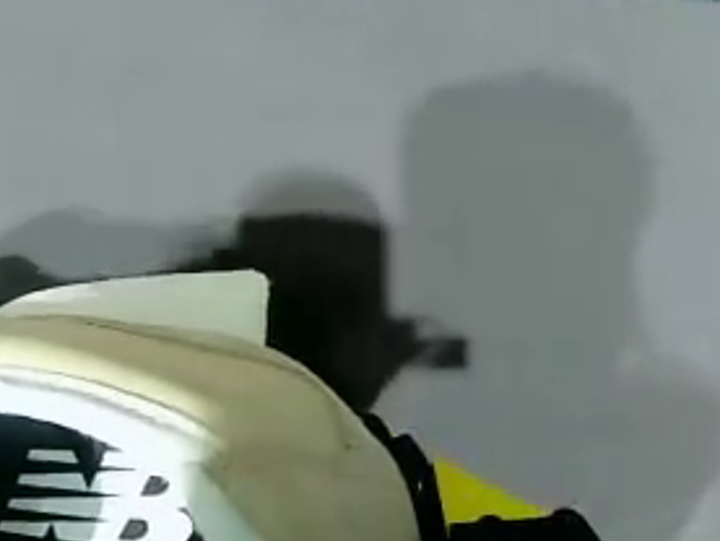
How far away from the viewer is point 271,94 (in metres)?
0.257

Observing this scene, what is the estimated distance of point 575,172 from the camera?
258 millimetres

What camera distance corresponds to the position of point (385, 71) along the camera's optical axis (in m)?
0.255

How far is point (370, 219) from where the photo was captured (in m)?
0.262

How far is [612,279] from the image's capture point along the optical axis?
262 millimetres

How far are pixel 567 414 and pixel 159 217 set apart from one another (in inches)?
9.15

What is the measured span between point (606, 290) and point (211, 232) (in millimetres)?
201

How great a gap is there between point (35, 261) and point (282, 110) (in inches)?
6.24

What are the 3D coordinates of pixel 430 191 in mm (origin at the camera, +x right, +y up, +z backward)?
(33, 38, -260)

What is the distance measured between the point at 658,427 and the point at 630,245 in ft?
0.347

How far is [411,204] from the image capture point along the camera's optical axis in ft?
0.855

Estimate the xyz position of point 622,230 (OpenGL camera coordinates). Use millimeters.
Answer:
(134, 21, -260)

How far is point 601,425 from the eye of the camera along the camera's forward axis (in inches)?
10.56

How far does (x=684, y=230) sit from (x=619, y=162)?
0.053m

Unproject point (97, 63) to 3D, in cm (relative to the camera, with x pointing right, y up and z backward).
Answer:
(-14.1, 10.9, -25.6)

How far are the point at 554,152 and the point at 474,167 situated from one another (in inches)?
1.67

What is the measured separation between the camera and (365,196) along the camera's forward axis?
261mm

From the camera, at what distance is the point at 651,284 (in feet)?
0.859
